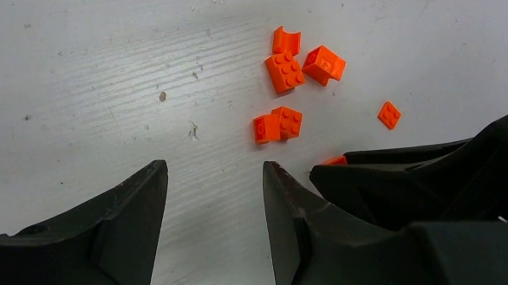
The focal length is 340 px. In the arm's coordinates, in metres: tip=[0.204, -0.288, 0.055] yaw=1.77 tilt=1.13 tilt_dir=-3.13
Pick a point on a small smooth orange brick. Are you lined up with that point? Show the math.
Small smooth orange brick: pixel (266, 124)
Where the gripper would land if lowered straight down: (189, 176)
Error right in the picture: about 0.044 m
Error up in the picture: about 0.032 m
Picture right, in the arm's axes = (cos(yaw), sin(yaw)) = (cos(1.77), sin(1.77)) = (-0.198, 0.980)
Picture up, in the arm's axes = (-sin(yaw), cos(yaw)) = (-0.980, -0.198)
Move = error right * picture right + error up * picture up = 0.044 * (-0.198, 0.980) + 0.032 * (-0.980, -0.198) = (-0.040, 0.037) m
Target = tip + move = (0.204, -0.288) + (-0.040, 0.037) = (0.164, -0.251) m
Length of the move = sqrt((-0.040)^2 + 0.037^2) = 0.054 m
Lined up (within 0.02 m)? 0.054 >= 0.02, so no
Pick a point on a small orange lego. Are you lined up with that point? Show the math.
Small orange lego: pixel (323, 66)
Where the gripper would land if lowered straight down: (189, 176)
Error right in the picture: about 0.086 m
Error up in the picture: about 0.074 m
Picture right, in the arm's axes = (cos(yaw), sin(yaw)) = (cos(1.77), sin(1.77)) = (-0.198, 0.980)
Picture up, in the arm's axes = (-sin(yaw), cos(yaw)) = (-0.980, -0.198)
Move = error right * picture right + error up * picture up = 0.086 * (-0.198, 0.980) + 0.074 * (-0.980, -0.198) = (-0.090, 0.070) m
Target = tip + move = (0.204, -0.288) + (-0.090, 0.070) = (0.114, -0.218) m
Length of the move = sqrt((-0.090)^2 + 0.070^2) = 0.114 m
Lined up (within 0.02 m)? 0.114 >= 0.02, so no
